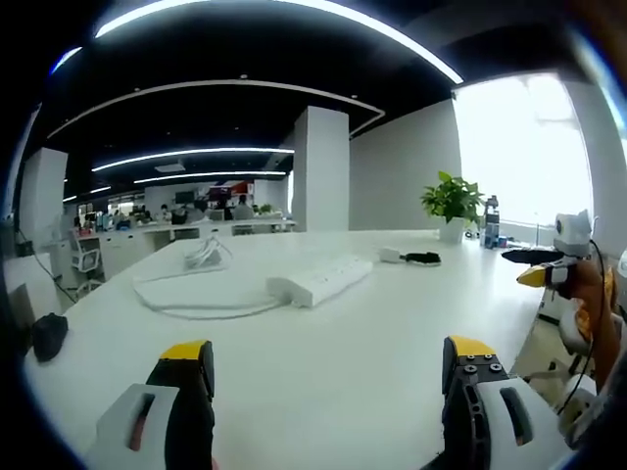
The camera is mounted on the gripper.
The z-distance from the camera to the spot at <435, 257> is 1.6 ft.
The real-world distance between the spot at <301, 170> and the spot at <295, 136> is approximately 2.5 ft.
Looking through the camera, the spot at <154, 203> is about 13.2 ft away.
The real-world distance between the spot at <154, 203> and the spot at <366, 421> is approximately 19.9 ft.
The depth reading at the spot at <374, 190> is 11.6 ft.
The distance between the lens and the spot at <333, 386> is 0.4 ft.
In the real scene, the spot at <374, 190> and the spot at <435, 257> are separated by 10.7 ft, point to point.
